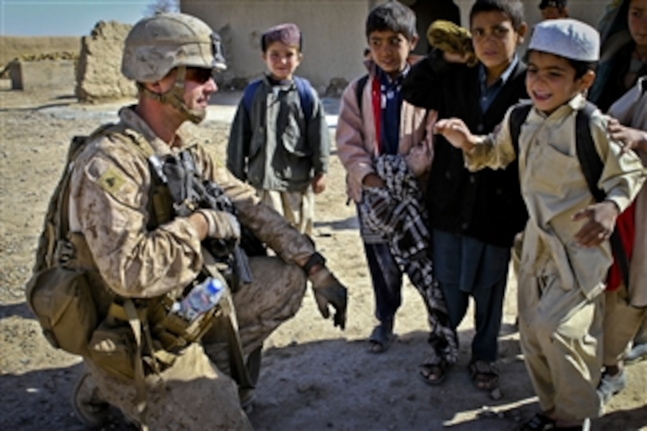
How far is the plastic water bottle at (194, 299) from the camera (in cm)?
285.4
